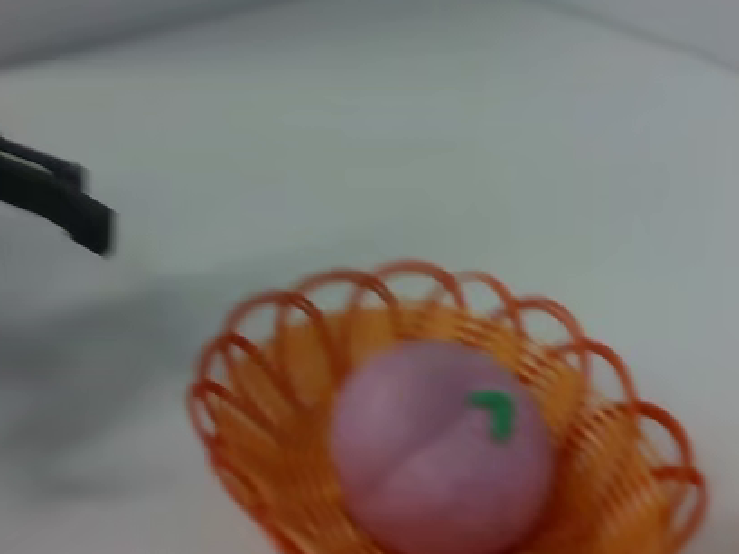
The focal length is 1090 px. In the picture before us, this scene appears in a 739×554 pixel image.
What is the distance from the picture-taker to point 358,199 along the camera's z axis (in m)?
0.544

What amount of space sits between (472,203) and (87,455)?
8.87 inches

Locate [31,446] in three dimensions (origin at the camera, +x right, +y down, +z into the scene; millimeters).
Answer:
(-123, 62, 398)

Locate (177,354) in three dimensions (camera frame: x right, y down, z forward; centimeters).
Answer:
(-7.7, 3.1, 44.1)

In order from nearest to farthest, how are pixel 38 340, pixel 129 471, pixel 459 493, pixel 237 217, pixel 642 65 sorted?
pixel 459 493 < pixel 129 471 < pixel 38 340 < pixel 237 217 < pixel 642 65

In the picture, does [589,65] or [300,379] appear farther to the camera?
[589,65]

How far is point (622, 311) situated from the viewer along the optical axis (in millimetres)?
431

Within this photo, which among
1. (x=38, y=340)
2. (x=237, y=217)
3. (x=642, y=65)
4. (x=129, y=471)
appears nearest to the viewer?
(x=129, y=471)

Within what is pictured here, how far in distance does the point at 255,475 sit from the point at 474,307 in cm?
14.6

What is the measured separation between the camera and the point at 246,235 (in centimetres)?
52.5

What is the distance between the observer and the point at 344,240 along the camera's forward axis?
50.8 cm

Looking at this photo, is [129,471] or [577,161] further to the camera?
[577,161]

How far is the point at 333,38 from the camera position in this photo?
0.773 metres

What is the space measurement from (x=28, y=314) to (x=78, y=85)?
0.311 m

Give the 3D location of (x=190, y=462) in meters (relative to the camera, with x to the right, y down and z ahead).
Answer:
(-0.062, 0.065, 0.380)

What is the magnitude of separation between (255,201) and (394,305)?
183 millimetres

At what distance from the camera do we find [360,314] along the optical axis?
39.5 cm

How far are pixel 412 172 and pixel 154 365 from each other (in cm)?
19.1

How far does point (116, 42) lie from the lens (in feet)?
2.709

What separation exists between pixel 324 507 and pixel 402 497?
0.045 meters

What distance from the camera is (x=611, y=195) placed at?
1.695ft

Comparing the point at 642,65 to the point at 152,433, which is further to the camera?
the point at 642,65

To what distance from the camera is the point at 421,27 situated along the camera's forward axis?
0.774 metres
